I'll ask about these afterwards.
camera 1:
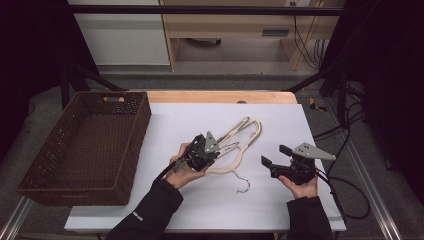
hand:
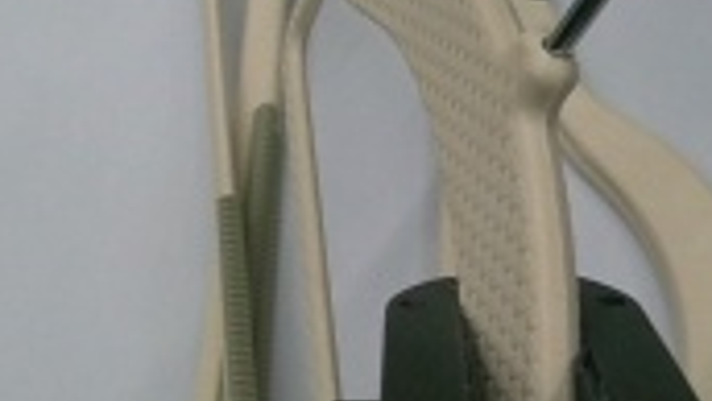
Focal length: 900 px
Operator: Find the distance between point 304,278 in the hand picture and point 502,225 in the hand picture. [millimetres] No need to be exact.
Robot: The actual distance between point 304,278 in the hand picture and point 502,225 in the hand picture is close to 137 mm.
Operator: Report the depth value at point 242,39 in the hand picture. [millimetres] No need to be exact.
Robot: From the lens, point 242,39 in the hand picture is about 278 mm away.
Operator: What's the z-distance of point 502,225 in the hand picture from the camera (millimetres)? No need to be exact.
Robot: Point 502,225 in the hand picture has a depth from the camera of 92 mm.
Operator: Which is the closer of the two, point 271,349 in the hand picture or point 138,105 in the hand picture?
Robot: Comparing point 271,349 in the hand picture with point 138,105 in the hand picture, the nearer to the camera is point 271,349 in the hand picture.
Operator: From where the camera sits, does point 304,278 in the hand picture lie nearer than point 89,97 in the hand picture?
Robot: yes
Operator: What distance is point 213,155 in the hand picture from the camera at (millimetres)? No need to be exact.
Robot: The range from the camera to point 213,155 in the hand picture is 255 mm.
